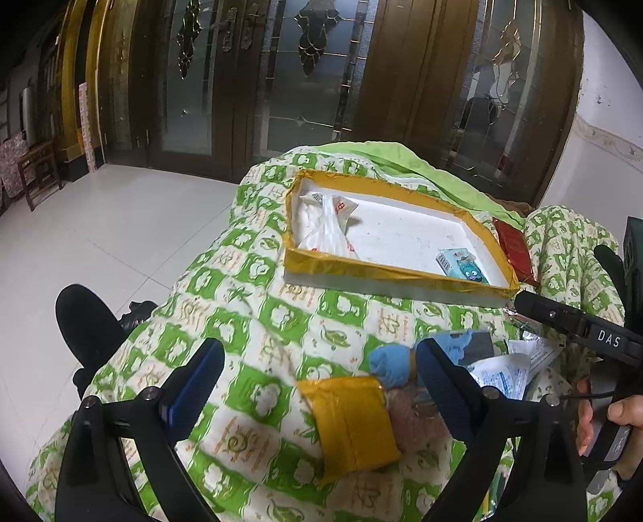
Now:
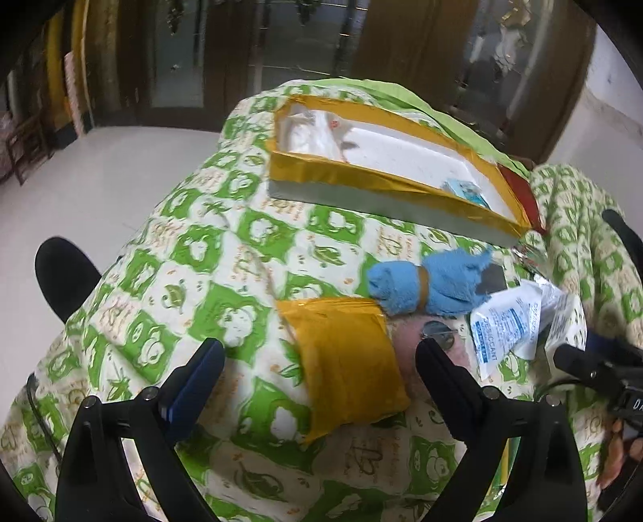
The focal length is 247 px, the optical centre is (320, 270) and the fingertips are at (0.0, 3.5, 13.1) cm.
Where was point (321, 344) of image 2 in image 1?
[331, 412]
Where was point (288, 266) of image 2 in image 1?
[304, 348]
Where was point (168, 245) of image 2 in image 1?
[199, 325]
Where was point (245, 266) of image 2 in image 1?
[270, 352]
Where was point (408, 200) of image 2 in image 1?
[406, 283]
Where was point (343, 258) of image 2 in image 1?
[348, 340]
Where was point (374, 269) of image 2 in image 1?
[374, 352]
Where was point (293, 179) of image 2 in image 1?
[306, 271]
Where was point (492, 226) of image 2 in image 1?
[483, 293]
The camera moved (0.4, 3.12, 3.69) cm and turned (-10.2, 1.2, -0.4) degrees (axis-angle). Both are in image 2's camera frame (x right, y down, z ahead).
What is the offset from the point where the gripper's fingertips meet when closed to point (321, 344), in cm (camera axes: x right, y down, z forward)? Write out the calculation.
Match in image 1: (331, 412)
Lens distortion: too large to triangulate
Estimated depth ≈ 12.1 cm
Right of the camera ≈ 0.0 cm
Down from the camera ≈ 3.8 cm
Offset = (right, down, depth) - fingertips = (0.0, 3.8, 12.1) - (0.0, 3.5, 13.1) = (0.0, 0.3, -1.0) cm
Would closing now pinch that exact spot? yes
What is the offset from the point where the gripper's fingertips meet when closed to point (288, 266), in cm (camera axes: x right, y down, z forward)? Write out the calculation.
Match in image 1: (304, 348)
Lens distortion: too large to triangulate
Estimated depth ≈ 16.2 cm
Right of the camera = (x - centre x) × depth / focal length = (288 - 320) × 16.2 / 247 = -2.1 cm
Down from the camera = (y - centre y) × depth / focal length = (266 - 270) × 16.2 / 247 = -0.3 cm
Offset = (right, down, depth) - fingertips = (-2.1, -0.3, 16.2) - (0.0, 3.5, 13.1) = (-2.1, -3.8, 3.1) cm
Would closing now pinch that exact spot? no
